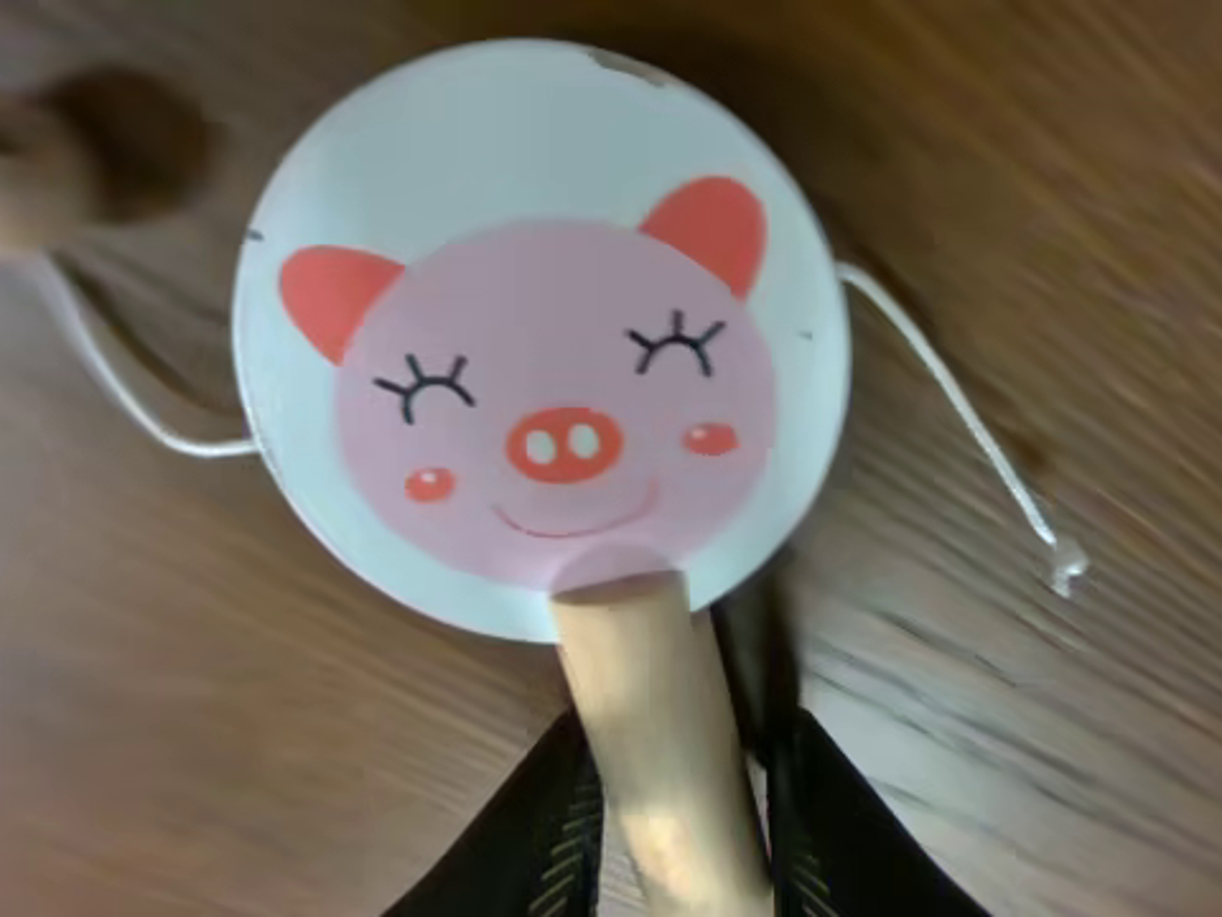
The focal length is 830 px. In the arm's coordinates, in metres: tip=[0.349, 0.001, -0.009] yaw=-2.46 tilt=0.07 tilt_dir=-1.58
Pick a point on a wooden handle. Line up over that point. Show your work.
Wooden handle: at (642, 666)
Spot straight below the gripper: (685, 754)
Gap right in the picture: about -0.004 m
Gap up in the picture: about 0.022 m
Picture right, in the arm's axes = (cos(yaw), sin(yaw)) = (cos(-2.46), sin(-2.46)) = (-0.777, -0.630)
Picture up, in the arm's axes = (-sin(yaw), cos(yaw)) = (0.630, -0.777)
Move = gap right * picture right + gap up * picture up = -0.004 * (-0.777, -0.630) + 0.022 * (0.630, -0.777) = (0.017, -0.015) m
Target = tip + move = (0.349, 0.001) + (0.017, -0.015) = (0.366, -0.014) m
Distance to move = sqrt(0.017^2 + (-0.015)^2) = 0.023 m
Lined up to begin with (within 0.02 m)? 0.023 >= 0.02, so no
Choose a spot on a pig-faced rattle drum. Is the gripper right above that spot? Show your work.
Pig-faced rattle drum: at (540, 317)
Spot straight below the gripper: (685, 754)
Gap right in the picture: about -0.011 m
Gap up in the picture: about 0.054 m
Picture right, in the arm's axes = (cos(yaw), sin(yaw)) = (cos(-2.46), sin(-2.46)) = (-0.777, -0.630)
Picture up, in the arm's axes = (-sin(yaw), cos(yaw)) = (0.630, -0.777)
Move = gap right * picture right + gap up * picture up = -0.011 * (-0.777, -0.630) + 0.054 * (0.630, -0.777) = (0.043, -0.035) m
Target = tip + move = (0.349, 0.001) + (0.043, -0.035) = (0.392, -0.034) m
Distance to move = sqrt(0.043^2 + (-0.035)^2) = 0.055 m
Lined up (within 0.02 m)? 0.055 >= 0.02, so no
